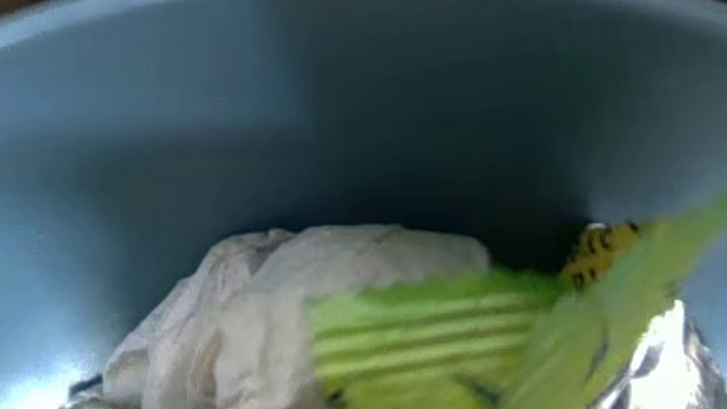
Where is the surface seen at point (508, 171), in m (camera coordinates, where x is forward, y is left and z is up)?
(0.102, -0.024, 0.005)

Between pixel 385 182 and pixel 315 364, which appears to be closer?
pixel 315 364

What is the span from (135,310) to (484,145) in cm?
6.5

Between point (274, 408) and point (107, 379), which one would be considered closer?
point (274, 408)

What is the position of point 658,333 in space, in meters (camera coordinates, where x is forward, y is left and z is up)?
(0.101, -0.048, -0.021)

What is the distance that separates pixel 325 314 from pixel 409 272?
1.4 centimetres

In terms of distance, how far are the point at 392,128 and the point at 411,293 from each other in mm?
28

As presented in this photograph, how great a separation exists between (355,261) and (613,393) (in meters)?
0.047

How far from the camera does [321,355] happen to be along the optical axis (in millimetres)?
78

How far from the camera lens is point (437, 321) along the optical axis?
0.081 meters

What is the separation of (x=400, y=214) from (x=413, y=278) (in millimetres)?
20

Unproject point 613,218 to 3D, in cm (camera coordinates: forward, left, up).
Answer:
(10.6, -4.2, -0.2)

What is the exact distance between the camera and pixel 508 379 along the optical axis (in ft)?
0.271

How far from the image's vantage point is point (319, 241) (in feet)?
0.300

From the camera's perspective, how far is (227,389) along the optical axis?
0.080 m

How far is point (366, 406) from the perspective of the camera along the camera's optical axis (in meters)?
0.077

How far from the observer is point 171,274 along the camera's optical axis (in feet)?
0.332

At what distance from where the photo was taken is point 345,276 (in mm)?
85

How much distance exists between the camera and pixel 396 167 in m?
0.100
